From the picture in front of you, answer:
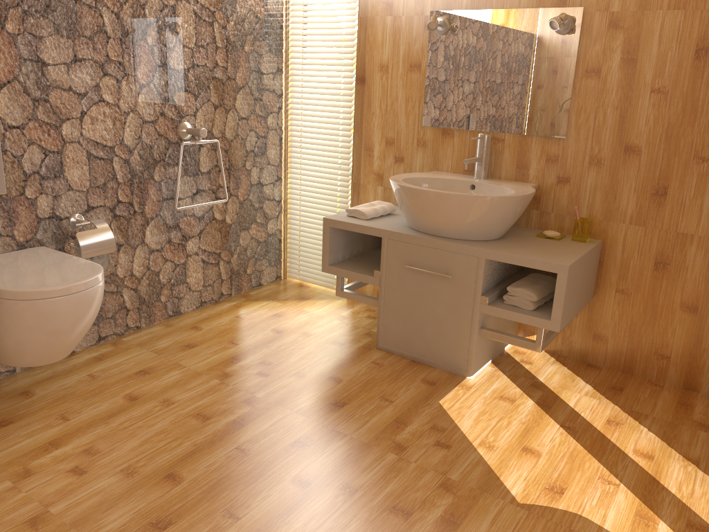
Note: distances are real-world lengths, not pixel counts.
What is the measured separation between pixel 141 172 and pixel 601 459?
2.19 meters

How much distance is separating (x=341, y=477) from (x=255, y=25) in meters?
2.29

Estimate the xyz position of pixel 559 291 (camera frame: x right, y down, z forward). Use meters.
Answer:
(0.77, 0.10, 2.30)

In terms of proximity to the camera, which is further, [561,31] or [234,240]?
[234,240]

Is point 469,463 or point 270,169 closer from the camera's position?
point 469,463

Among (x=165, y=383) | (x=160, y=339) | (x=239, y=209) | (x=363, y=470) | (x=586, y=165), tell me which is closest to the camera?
(x=363, y=470)

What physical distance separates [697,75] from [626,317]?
1.01 metres

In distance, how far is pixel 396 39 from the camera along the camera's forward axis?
9.82ft

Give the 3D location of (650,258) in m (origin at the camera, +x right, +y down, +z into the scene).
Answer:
(1.23, -0.03, 2.55)

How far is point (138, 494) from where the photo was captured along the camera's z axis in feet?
5.93

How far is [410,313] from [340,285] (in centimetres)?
40

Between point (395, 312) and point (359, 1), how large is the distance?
5.14 feet

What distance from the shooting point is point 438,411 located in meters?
2.33

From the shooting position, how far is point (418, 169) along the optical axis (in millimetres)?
3079

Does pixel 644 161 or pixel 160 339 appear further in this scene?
pixel 160 339

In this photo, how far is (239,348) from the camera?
2794mm

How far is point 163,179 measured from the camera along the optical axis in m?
2.85

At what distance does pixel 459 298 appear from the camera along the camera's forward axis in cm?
254

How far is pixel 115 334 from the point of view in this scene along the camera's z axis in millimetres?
2804

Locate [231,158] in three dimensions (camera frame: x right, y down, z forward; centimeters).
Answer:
(-64, -55, 318)

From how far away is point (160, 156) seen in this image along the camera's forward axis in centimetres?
281

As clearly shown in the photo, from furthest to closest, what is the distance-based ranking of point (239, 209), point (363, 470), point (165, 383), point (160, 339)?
point (239, 209), point (160, 339), point (165, 383), point (363, 470)

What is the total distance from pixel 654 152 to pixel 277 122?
6.30 ft
